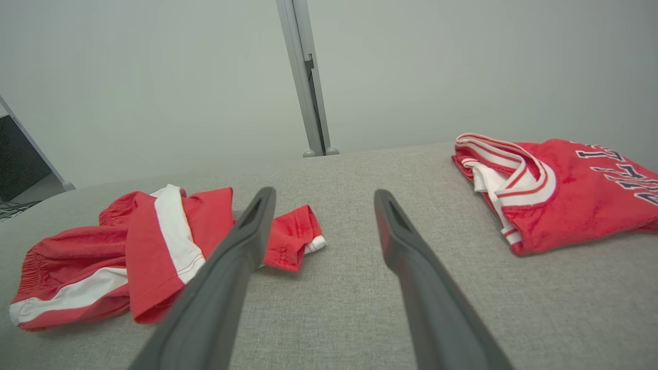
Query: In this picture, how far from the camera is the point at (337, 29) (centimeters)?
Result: The depth is 58.3 cm.
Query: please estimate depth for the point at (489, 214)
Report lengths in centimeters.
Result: 26.1 cm.
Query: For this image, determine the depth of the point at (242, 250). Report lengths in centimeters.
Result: Depth: 7.7 cm.
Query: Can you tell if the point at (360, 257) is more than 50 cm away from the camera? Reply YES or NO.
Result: NO.
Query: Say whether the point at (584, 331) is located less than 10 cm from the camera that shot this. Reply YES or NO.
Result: NO.
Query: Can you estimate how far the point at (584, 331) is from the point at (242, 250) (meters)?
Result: My estimate is 0.233 m.
